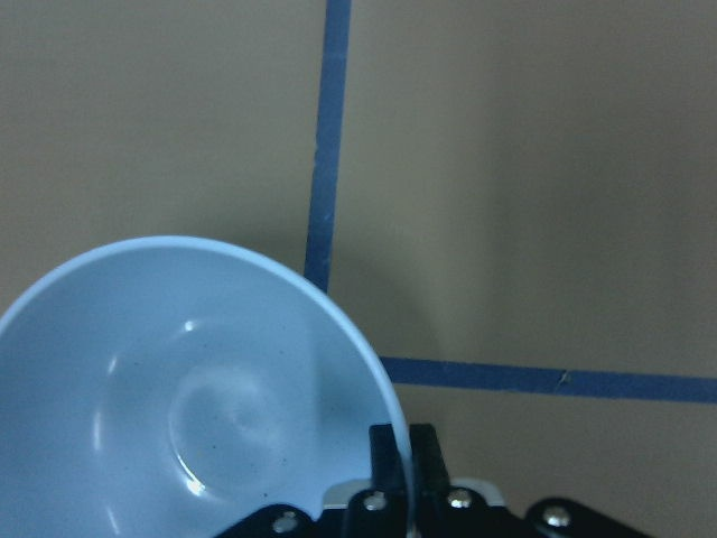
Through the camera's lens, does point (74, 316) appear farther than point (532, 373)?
No

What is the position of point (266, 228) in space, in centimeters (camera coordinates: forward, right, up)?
(20.9, -4.1, 1.6)

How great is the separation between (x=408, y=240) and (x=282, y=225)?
5.0 centimetres

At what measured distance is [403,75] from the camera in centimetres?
20.9

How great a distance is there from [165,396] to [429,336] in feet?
0.339

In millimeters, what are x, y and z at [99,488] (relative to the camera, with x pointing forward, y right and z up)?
(184, -95, -78)

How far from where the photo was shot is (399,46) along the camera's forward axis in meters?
0.209

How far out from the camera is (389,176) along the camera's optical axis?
0.209 m

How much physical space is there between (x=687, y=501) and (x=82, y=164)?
0.279m

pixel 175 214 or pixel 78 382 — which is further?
pixel 175 214

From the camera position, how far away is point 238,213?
0.685 feet

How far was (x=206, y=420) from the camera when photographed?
19.7 cm

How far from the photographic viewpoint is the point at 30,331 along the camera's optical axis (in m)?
0.161

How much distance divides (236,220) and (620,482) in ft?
0.614

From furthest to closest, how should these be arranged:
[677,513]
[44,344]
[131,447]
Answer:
[677,513], [131,447], [44,344]

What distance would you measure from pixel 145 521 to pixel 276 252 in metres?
0.109

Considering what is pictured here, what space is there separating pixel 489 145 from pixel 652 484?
0.501 ft

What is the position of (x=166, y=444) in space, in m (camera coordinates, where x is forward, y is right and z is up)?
(0.197, -0.076, -0.066)

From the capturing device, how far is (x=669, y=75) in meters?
0.211

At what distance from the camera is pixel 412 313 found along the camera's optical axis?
21.0 centimetres

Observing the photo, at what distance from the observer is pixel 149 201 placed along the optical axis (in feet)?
0.683

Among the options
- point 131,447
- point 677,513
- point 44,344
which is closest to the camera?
point 44,344

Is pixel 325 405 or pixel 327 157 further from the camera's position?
pixel 327 157
